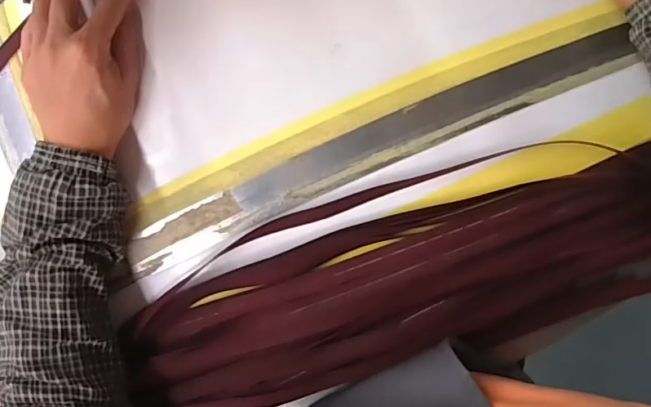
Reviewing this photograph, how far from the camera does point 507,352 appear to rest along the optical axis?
41.3 cm

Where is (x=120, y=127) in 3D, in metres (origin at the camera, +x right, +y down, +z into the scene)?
(-0.153, -0.056, 0.348)

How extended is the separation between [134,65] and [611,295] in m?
0.457

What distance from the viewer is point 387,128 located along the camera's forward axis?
373 mm

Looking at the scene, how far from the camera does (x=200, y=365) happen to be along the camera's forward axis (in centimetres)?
38.0

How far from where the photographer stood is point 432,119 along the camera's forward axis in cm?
37.5

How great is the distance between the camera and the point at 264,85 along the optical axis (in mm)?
364

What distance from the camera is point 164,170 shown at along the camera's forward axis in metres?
0.378

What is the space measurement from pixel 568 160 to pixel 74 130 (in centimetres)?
38.6

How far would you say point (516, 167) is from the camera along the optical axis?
1.262 feet

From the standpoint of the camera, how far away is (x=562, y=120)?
0.387 metres

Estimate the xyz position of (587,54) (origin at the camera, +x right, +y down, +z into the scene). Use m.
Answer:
(0.217, -0.128, 0.367)

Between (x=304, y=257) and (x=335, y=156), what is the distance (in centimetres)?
8.2

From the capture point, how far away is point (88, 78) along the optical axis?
1.000ft

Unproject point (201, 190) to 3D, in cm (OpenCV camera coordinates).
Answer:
(-9.7, -1.0, 38.2)

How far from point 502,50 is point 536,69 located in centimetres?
3.6

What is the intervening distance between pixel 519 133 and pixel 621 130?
0.321 ft
